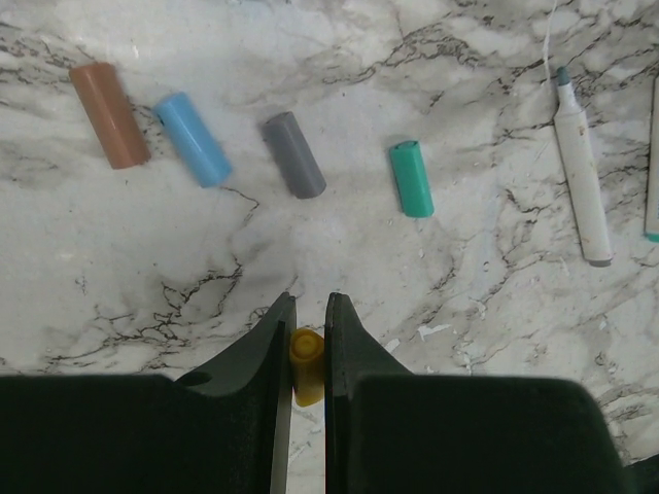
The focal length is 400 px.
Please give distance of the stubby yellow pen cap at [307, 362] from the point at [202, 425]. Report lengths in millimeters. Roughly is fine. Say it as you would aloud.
seventy-two millimetres
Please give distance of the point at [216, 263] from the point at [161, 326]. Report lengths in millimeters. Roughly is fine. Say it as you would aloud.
thirty-four millimetres
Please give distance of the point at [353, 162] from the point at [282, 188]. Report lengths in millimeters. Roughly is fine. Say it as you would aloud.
thirty millimetres
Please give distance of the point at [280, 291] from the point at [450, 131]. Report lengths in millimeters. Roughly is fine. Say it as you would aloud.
ninety-nine millimetres
